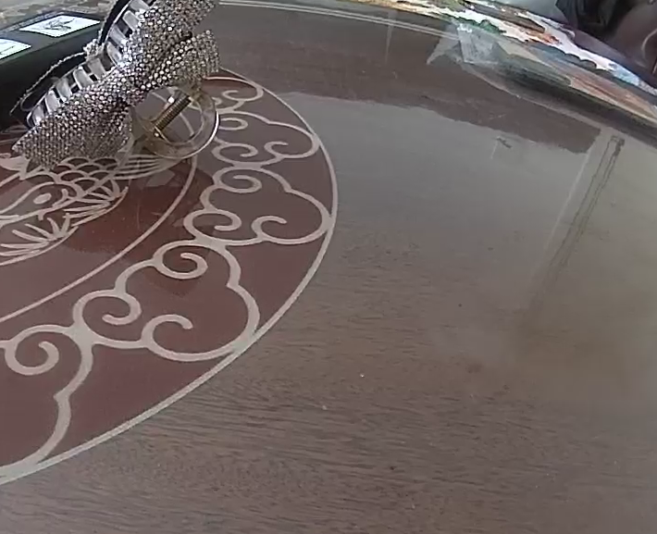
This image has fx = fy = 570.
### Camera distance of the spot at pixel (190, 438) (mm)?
127 mm from the camera.

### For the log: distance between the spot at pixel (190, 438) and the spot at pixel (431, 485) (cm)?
Roughly 6.1 cm in a straight line.

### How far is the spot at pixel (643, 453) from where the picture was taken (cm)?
Around 15.7 cm.

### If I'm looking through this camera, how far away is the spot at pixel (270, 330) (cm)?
The spot at pixel (270, 330) sits about 16.0 cm away.

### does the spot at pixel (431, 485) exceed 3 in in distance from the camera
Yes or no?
yes

